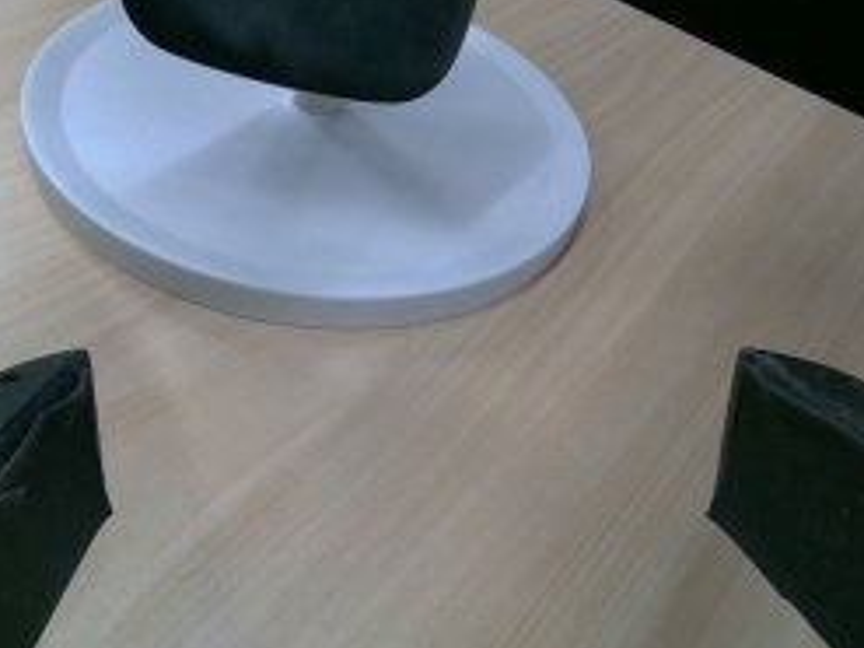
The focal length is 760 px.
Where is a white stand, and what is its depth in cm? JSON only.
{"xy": [306, 208], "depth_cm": 24.3}
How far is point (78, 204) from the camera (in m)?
0.228
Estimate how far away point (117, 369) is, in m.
0.204
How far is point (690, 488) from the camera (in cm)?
20.5
